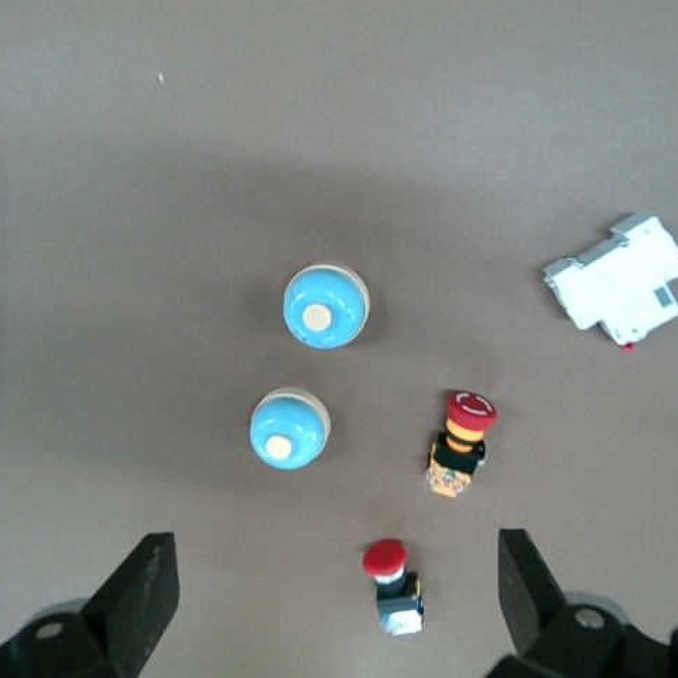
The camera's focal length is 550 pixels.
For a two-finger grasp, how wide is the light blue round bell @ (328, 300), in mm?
59mm.
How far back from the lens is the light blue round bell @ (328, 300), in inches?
14.8in.
